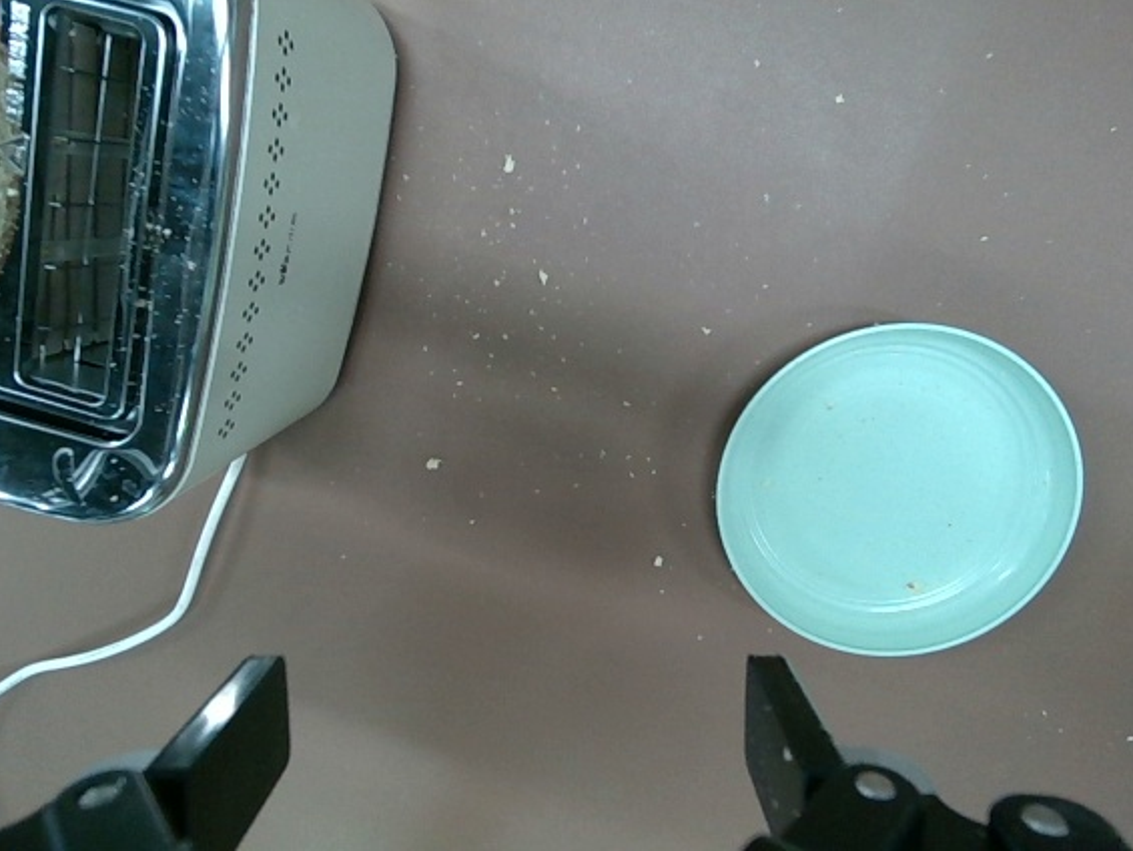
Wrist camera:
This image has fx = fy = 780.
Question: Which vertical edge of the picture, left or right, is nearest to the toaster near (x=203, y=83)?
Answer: left

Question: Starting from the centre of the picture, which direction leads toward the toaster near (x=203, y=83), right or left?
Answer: left

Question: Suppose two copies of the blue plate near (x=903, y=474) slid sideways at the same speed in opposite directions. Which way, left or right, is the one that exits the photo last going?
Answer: left

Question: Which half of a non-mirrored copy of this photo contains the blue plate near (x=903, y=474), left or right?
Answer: right

